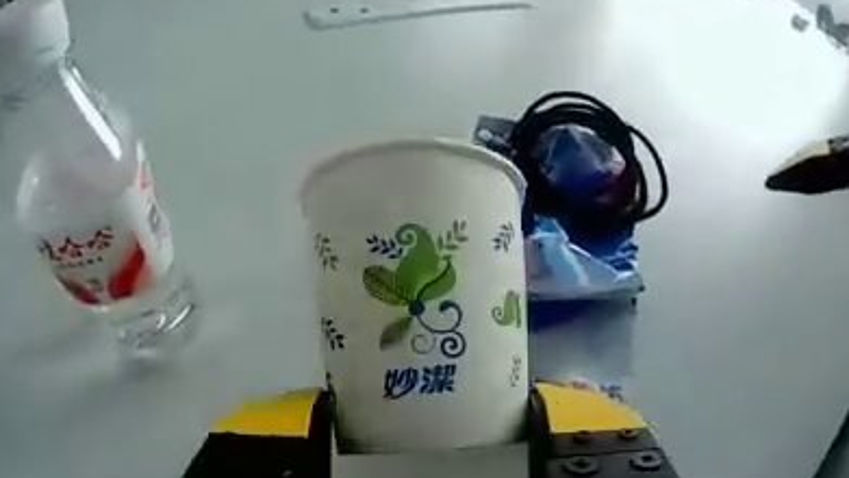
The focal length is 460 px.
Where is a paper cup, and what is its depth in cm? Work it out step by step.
Pixel: (413, 218)
Edges: (317, 298), (523, 290)
Span in the image = √((523 − 317)² + (298 − 290)²) = 206 px
Real span ≈ 5.1 cm
Depth = focal length × real span / span in the image = 460 × 5.1 / 206 = 11.4 cm
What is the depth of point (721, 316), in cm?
24.4
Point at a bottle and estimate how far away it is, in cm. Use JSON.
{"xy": [77, 174], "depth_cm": 11.1}
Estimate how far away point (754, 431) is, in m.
0.187
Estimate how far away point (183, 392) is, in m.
0.181
